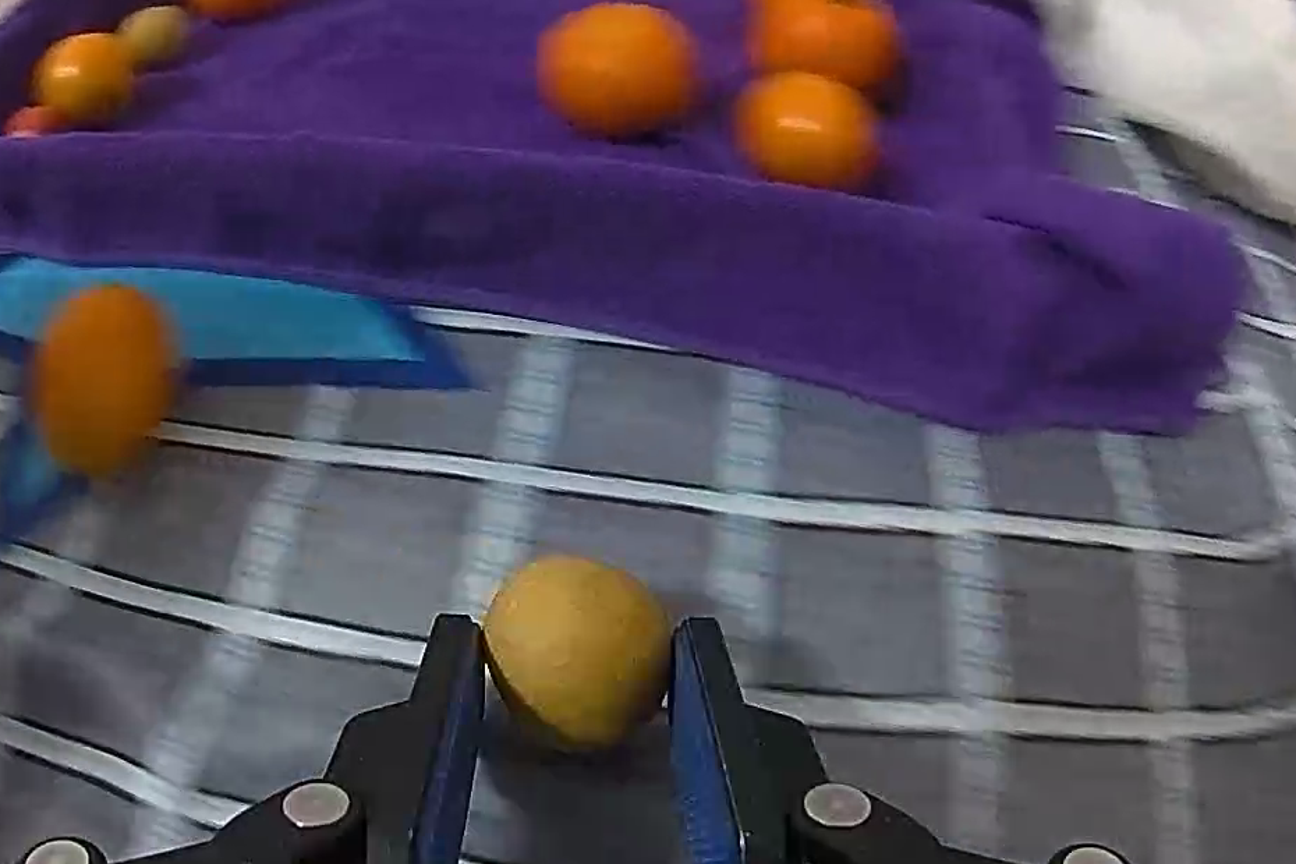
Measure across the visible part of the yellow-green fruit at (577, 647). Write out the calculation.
Actual size ≈ 2.4 cm
Edge pixels: (536, 731), (617, 570)
Apparent size = √((617 - 536)² + (731 - 570)²) = 180 px
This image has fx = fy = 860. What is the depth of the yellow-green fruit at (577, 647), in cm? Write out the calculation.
Depth = focal length · actual size / apparent size = 860 · 2.4 / 180 = 11.5 cm
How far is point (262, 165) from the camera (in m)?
0.17
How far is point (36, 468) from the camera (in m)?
0.16
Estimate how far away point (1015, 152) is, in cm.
17.5
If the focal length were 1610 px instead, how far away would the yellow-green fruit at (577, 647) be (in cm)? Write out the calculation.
Depth = focal length · actual size / apparent size = 1610 · 2.4 / 180 = 21.5 cm
